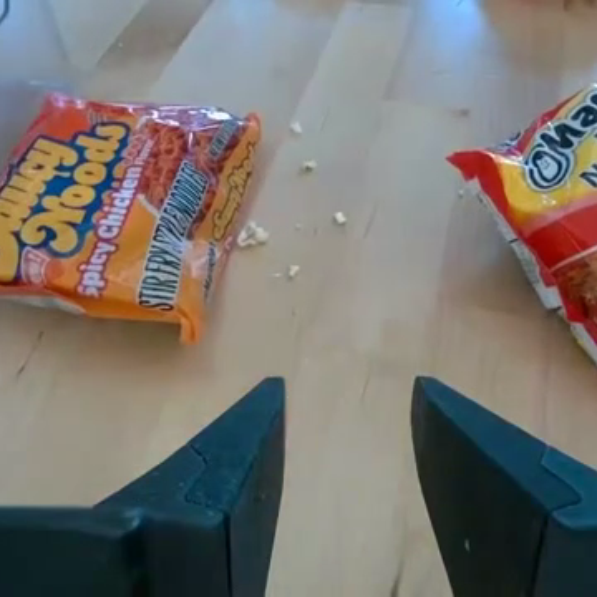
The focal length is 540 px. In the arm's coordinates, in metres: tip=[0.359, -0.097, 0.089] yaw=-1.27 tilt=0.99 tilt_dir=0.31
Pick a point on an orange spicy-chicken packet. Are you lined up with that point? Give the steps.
Orange spicy-chicken packet: at (98, 234)
Where the gripper would land if lowered vertically: (330, 521)
Error right in the picture ≈ -0.089 m
Error up in the picture ≈ 0.098 m
Picture right, in the arm's axes = (cos(yaw), sin(yaw)) = (cos(-1.27), sin(-1.27)) = (0.296, -0.955)
Picture up, in the arm's axes = (-sin(yaw), cos(yaw)) = (0.955, 0.296)
Move = error right × picture right + error up × picture up = -0.089 × (0.296, -0.955) + 0.098 × (0.955, 0.296) = (0.067, 0.114) m
Goal = tip + move = (0.359, -0.097) + (0.067, 0.114) = (0.426, 0.017) m
Length of the move = √(0.067² + 0.114²) = 0.132 m
Lined up (within 0.02 m)? 0.132 ≥ 0.02, so no
